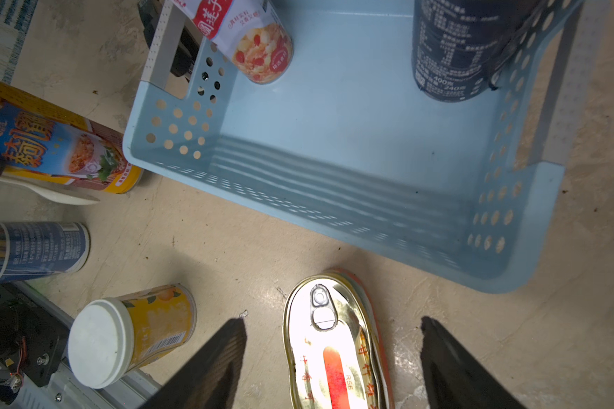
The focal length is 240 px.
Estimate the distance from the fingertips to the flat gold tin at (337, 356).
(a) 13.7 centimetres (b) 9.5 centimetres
(b)
